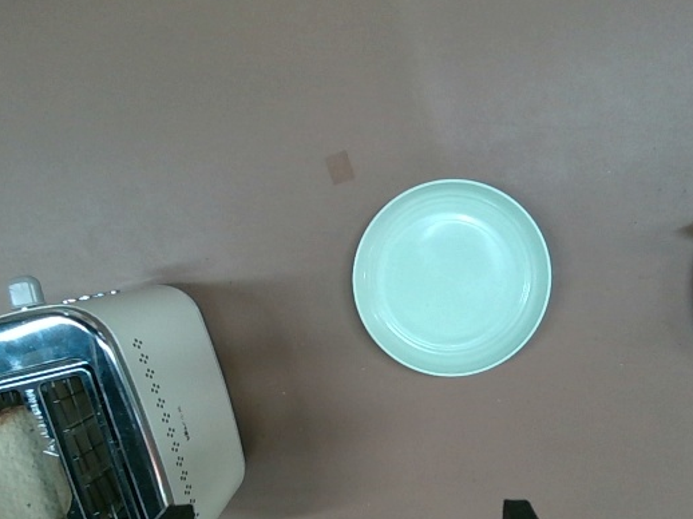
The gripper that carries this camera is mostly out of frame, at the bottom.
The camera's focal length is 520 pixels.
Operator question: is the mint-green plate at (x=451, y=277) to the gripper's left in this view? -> no
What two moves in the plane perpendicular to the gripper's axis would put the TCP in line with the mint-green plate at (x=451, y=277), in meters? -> You'd move 0.078 m right and 0.070 m up.
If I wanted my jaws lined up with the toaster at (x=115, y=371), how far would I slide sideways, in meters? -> That's 0.195 m left.
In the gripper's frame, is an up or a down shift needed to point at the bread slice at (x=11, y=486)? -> Go down.
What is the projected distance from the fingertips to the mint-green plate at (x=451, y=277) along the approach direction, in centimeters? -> Looks like 38.1 cm.
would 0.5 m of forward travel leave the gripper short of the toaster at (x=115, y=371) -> no
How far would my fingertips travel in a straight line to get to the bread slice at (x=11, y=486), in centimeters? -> 36.2 cm, roughly.
